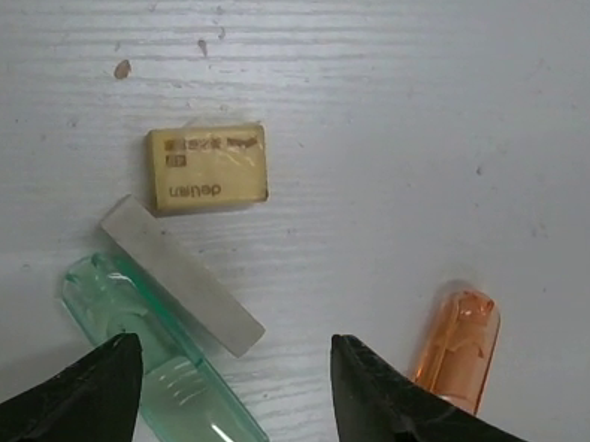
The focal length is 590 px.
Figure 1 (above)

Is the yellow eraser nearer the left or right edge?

Left.

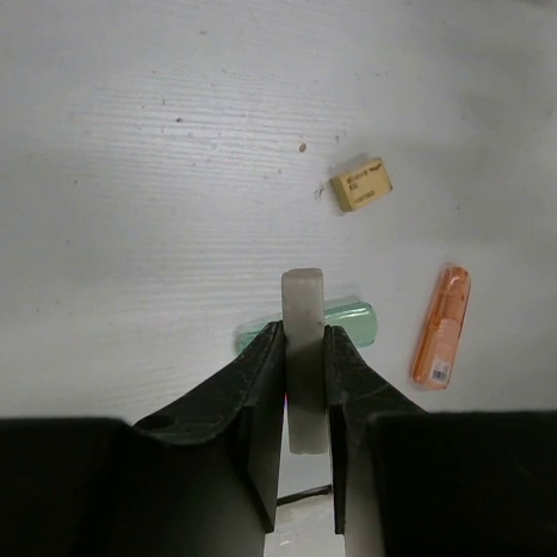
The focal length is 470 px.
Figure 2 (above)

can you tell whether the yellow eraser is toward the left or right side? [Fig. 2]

Right.

